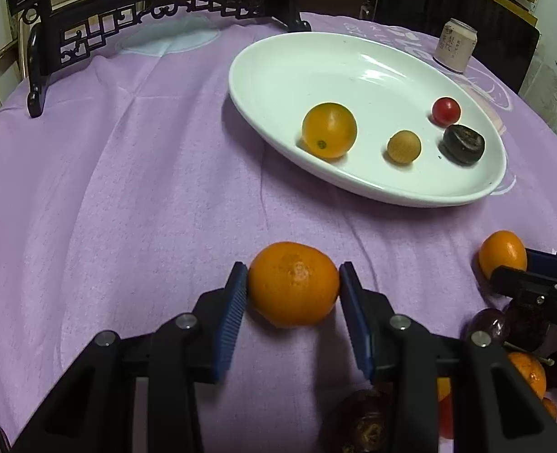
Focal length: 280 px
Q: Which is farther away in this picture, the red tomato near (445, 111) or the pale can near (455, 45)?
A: the pale can
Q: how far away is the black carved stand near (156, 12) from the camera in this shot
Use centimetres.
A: approximately 26.2 centimetres
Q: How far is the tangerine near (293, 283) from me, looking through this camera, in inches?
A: approximately 4.1 inches
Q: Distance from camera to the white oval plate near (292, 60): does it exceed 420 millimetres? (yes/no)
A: no
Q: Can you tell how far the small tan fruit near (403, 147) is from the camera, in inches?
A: approximately 7.1 inches
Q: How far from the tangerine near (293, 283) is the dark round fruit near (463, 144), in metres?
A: approximately 0.189 metres
